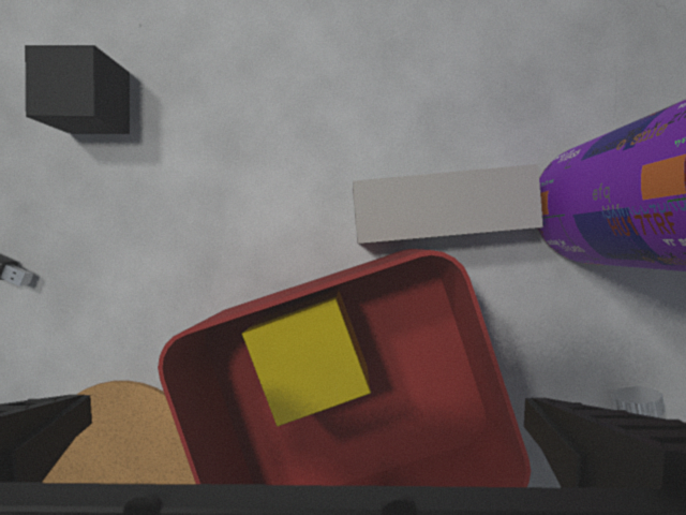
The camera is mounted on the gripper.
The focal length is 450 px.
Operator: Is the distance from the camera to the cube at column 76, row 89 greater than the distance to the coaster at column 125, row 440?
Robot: no
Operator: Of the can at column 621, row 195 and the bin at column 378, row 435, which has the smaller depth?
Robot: The can is the nearer one.
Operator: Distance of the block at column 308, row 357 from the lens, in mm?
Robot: Depth: 207 mm.
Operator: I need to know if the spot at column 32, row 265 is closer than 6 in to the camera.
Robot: no
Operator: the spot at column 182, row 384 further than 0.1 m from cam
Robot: yes
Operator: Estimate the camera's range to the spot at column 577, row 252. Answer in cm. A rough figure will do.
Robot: Its depth is about 23 cm.
